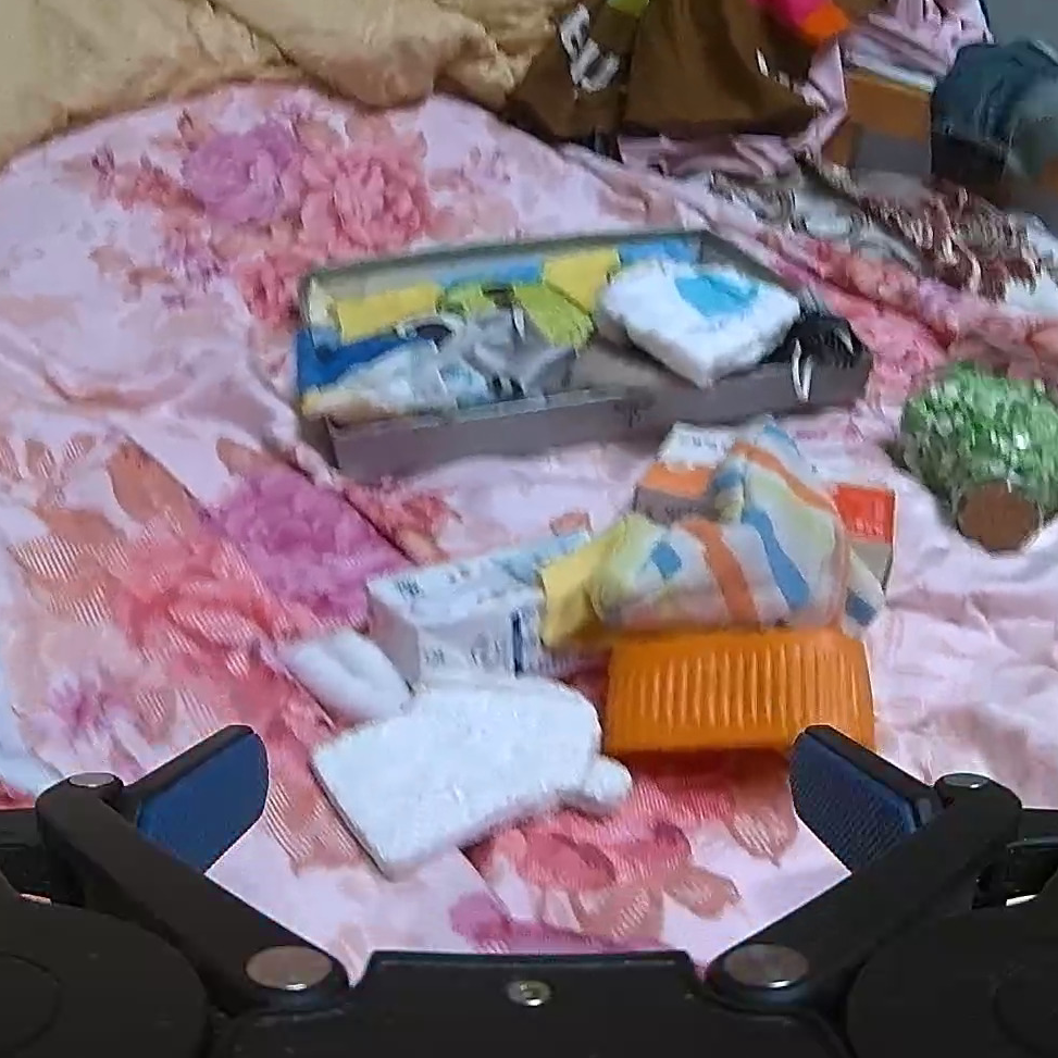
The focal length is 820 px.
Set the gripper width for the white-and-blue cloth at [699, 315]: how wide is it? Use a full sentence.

From the image, the width of the white-and-blue cloth at [699, 315] is estimated at 98 millimeters.

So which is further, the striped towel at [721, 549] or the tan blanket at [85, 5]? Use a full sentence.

Of the pair the striped towel at [721, 549] and the tan blanket at [85, 5], the one farther out is the tan blanket.

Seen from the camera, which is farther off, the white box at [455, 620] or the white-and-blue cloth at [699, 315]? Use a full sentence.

Of the white box at [455, 620] and the white-and-blue cloth at [699, 315], the one farther from the camera is the white-and-blue cloth.

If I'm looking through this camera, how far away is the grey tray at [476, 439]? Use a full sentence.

The distance between the lens and the grey tray at [476, 439] is 441 millimeters.

